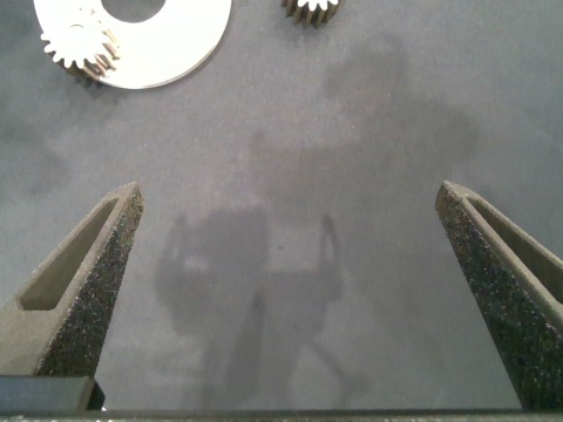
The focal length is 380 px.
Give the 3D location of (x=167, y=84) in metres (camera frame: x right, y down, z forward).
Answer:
(-0.083, -0.091, 0.269)

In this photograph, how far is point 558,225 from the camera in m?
0.30

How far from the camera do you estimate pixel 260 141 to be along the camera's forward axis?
0.28 m

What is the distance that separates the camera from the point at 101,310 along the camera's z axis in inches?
3.56

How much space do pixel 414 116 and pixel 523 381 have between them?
9.06 inches

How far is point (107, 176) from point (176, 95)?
7.7 cm

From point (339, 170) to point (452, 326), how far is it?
142 millimetres

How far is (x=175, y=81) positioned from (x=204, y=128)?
40mm

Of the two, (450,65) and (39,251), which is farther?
(450,65)

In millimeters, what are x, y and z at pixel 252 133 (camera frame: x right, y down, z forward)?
(-21, -56, 275)

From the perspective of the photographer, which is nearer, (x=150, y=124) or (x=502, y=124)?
(x=150, y=124)

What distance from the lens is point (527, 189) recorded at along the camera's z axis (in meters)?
0.29

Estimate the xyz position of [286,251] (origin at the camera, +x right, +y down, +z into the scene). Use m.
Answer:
(0.003, 0.029, 0.277)

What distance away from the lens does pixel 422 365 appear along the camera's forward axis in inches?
11.30

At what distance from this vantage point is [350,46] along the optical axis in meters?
0.28

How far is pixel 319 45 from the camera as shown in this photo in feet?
0.92

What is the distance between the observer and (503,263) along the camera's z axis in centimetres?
9.3

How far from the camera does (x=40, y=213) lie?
26.0 cm

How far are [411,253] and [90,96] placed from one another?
259 mm

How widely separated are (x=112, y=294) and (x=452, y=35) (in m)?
0.30

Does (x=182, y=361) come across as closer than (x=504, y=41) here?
Yes
